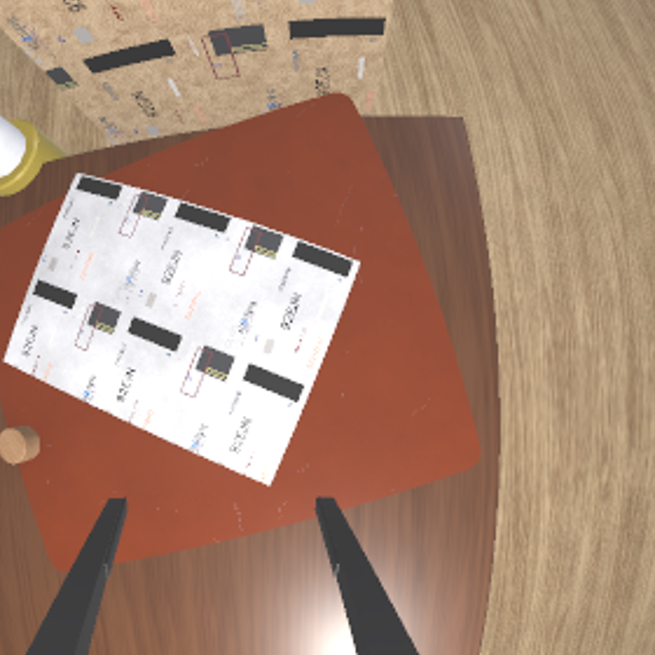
Question: Between the surface at <625, 464> and the cylinder @ <19, 443>, which is at greater depth?
[A] the surface at <625, 464>
[B] the cylinder @ <19, 443>
Answer: [A] the surface at <625, 464>

Question: Tell me the distance between the camera and the surface at <429, 520>.
[A] 0.068 meters
[B] 0.219 meters
[C] 0.122 meters
[D] 0.393 meters
Answer: [D] 0.393 meters

Question: In this picture, how far from the camera is the surface at <438, 1>?
[A] 0.915 meters
[B] 1.400 meters
Answer: [B] 1.400 meters

